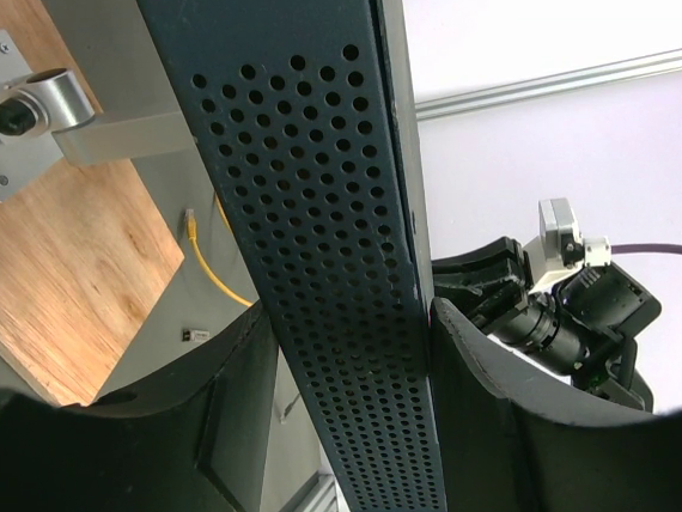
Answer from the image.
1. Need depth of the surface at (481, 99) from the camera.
0.942 meters
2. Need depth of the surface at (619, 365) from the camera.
0.438 meters
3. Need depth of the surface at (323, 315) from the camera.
0.129 meters
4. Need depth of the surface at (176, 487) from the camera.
0.064 meters
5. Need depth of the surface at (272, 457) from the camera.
0.728 meters
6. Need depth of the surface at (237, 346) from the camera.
0.103 meters
